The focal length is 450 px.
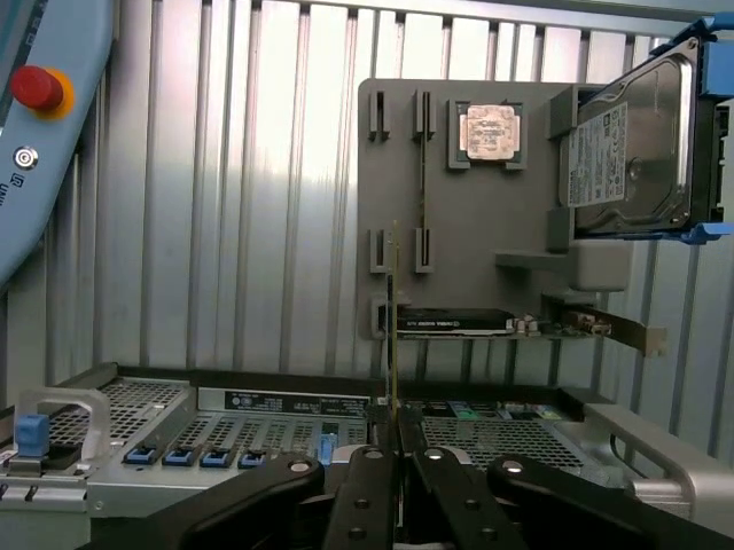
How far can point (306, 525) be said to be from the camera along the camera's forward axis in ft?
0.317

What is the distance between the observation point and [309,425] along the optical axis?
0.354 meters

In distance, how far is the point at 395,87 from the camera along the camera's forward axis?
37.0 centimetres

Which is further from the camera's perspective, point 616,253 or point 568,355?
point 568,355

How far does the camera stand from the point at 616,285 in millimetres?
250

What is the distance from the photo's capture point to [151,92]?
0.369 meters

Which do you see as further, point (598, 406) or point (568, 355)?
point (568, 355)

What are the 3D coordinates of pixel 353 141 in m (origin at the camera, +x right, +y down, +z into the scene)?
(-0.010, -0.117, 0.379)

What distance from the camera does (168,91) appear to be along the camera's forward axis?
369 millimetres

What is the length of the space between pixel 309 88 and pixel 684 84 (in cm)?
26.3

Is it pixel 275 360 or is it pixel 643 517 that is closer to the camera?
pixel 643 517

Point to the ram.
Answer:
[392,325]

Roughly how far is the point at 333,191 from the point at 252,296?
11.1 cm

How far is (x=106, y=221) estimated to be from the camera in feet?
1.225

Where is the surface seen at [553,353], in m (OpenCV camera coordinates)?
(0.166, 0.065, 0.399)

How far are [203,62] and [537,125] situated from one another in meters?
0.282

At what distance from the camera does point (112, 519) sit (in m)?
0.240

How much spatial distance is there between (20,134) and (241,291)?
0.197 metres
